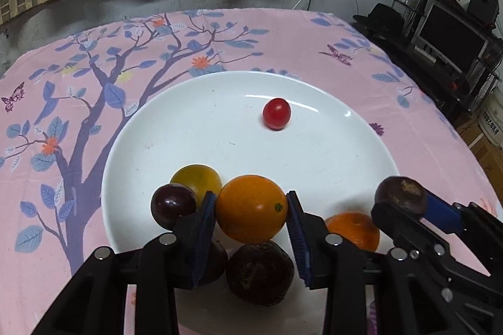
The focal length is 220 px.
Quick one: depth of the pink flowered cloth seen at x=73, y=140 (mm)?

It's 186mm away.

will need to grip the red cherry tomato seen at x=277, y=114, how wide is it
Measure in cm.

Somewhere near 2.8cm.

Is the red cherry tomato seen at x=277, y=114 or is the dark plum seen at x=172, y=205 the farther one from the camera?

I think the red cherry tomato.

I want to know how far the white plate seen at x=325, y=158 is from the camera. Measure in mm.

215mm from the camera.

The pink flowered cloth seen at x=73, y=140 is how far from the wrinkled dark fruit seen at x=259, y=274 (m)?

0.225m

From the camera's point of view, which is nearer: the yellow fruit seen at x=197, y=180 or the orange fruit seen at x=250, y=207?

The orange fruit, it seems.

